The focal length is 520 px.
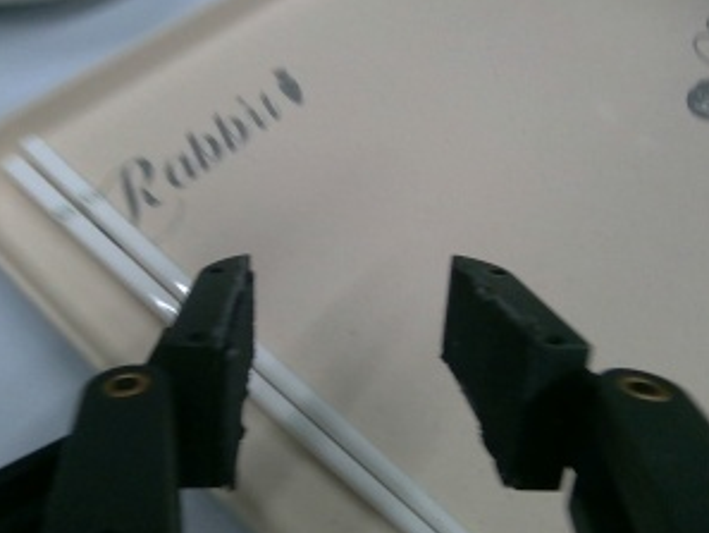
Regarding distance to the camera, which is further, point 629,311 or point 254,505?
point 629,311

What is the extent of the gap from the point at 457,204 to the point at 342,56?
8.6cm

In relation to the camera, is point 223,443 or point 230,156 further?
point 230,156

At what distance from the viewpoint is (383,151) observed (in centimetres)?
20.0

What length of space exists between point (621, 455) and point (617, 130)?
0.20m

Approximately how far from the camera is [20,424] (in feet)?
0.43

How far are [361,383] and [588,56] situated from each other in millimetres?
197

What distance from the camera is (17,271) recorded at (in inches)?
5.72

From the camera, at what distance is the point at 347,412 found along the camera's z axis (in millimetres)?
148

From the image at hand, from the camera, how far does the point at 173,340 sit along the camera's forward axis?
0.235ft

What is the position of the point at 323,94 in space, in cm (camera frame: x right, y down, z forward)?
(-1.3, -7.0, 21.0)

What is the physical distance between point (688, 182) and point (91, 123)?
0.23 metres

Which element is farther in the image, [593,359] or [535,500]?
[593,359]

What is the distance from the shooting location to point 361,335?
160 millimetres

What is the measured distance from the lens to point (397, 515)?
13.7 centimetres

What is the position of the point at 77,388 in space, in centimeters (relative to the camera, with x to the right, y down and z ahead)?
(-7.8, 3.4, 13.8)

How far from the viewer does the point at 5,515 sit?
0.06 m

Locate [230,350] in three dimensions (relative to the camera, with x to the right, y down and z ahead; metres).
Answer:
(-0.018, 0.012, 0.075)

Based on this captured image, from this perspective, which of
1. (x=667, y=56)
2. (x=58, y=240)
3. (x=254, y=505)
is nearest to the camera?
(x=254, y=505)

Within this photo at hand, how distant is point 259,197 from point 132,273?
0.05 metres

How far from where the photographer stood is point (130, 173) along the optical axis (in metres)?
0.17

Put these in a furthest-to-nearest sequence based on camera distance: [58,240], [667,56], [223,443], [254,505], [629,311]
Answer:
[667,56]
[629,311]
[58,240]
[254,505]
[223,443]

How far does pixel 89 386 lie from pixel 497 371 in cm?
6.0
